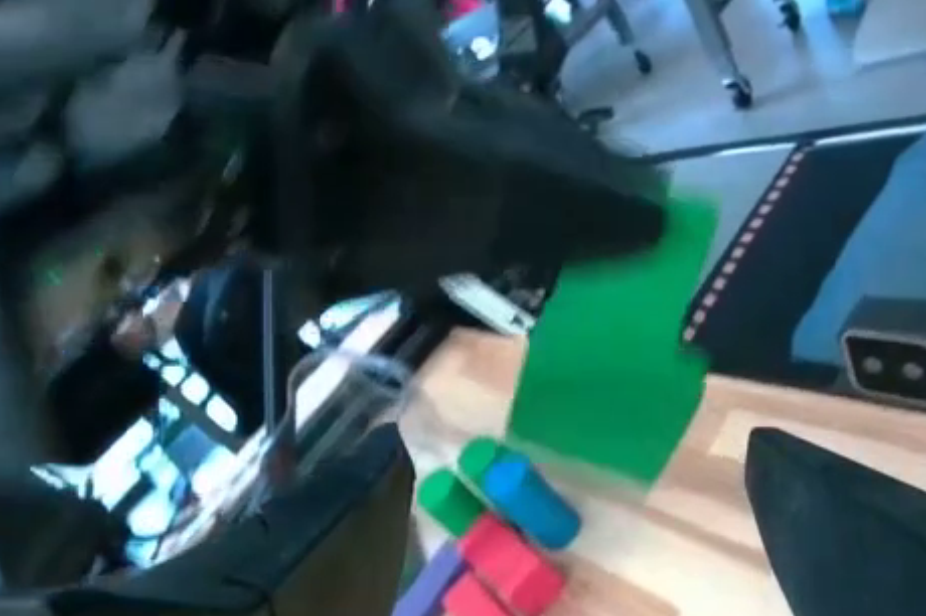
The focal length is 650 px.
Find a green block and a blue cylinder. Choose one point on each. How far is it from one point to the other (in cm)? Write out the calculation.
Green block: pixel (447, 500), depth: about 38.3 cm
Blue cylinder: pixel (520, 492), depth: about 36.0 cm
Offset across the image: about 4.4 cm
Depth offset = 38.3 - 36.0 = 2.3 cm
Distance = sqrt(offset across the image^2 + depth offset^2) = sqrt(4.4^2 + 2.3^2) = 5.0 cm
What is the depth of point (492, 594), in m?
0.374
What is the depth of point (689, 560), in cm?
33.5
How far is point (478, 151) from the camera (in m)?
0.125
